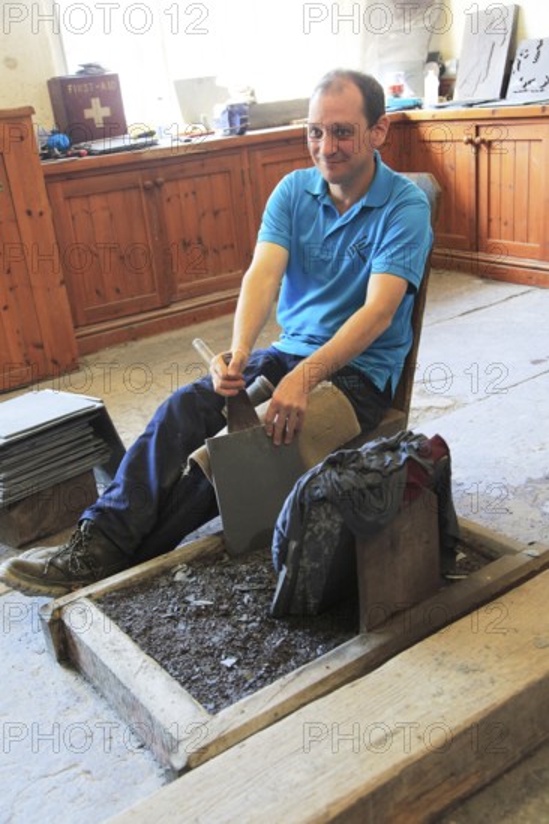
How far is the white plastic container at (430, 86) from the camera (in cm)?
488.3
